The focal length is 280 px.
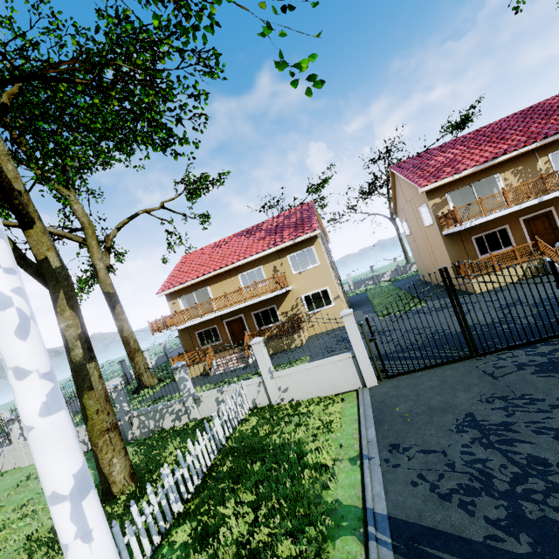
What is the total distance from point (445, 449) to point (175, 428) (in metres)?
9.24

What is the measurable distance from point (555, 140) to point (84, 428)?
2806cm

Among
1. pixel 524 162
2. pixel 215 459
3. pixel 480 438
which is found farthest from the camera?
pixel 524 162

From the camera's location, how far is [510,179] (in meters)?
16.4

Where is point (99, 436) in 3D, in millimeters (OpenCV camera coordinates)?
(-4736, 4117, 7340)

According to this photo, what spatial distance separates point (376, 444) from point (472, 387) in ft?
9.58

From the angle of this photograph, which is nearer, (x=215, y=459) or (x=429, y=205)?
(x=215, y=459)

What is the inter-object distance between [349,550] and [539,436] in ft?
12.4

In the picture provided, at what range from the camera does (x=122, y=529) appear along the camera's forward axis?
19.7ft

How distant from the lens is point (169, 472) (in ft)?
19.6

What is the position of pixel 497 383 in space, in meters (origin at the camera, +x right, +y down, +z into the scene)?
(5.25, 2.51, 6.73)

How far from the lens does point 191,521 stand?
5539 mm

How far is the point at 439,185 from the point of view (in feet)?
56.0

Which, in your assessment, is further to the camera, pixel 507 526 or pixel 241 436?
pixel 241 436

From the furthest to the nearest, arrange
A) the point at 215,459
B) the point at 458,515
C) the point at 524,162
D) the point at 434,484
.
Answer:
the point at 524,162
the point at 215,459
the point at 434,484
the point at 458,515

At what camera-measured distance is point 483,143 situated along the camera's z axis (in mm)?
18000

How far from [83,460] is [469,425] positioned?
21.9 ft

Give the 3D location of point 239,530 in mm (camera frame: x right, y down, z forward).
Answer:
(-745, 4710, 5242)

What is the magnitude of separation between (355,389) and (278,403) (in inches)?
106

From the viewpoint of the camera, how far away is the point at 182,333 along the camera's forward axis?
2236 centimetres

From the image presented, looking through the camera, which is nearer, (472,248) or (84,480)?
(84,480)

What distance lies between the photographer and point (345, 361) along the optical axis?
30.3 ft

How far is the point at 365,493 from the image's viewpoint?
16.2 feet
